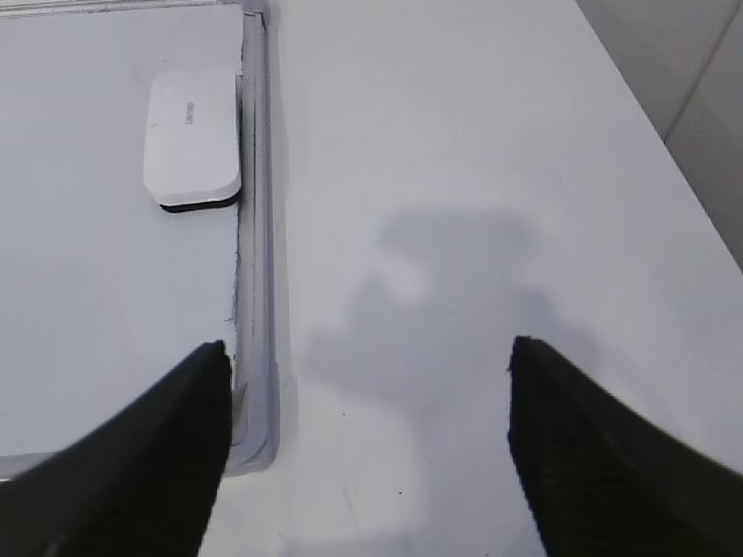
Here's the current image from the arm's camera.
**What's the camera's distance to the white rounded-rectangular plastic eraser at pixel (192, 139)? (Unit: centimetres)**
39.8 cm

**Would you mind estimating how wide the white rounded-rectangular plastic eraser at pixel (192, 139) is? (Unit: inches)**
2.5 in

